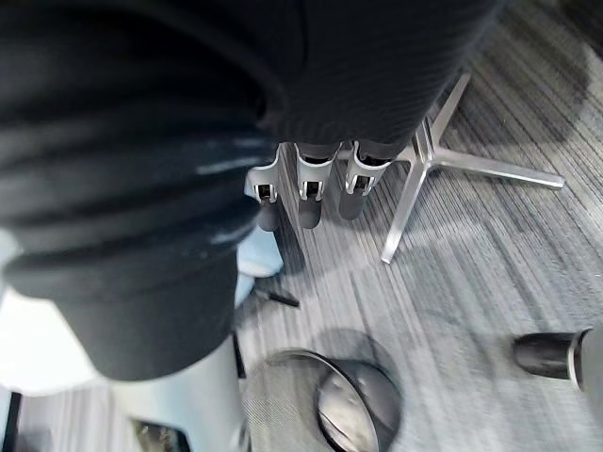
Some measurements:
Check if pixel x=213, y=347 is closer to camera than pixel x=254, y=324.
Yes.

How far from the camera would you say pixel x=158, y=192 is? No need to be exact. Write numbers in words.
Four centimetres.

between pixel x=233, y=125 and pixel x=285, y=267 which is further from camera
Pixel x=285, y=267.

How much further away from here is pixel x=310, y=385 than pixel x=135, y=407? No need to be exact. Write numbers in words.
Forty-eight centimetres.

Q: distance between pixel x=213, y=347 and pixel x=254, y=324? No need to be exact. Write numbers in words.
Sixty-nine centimetres.

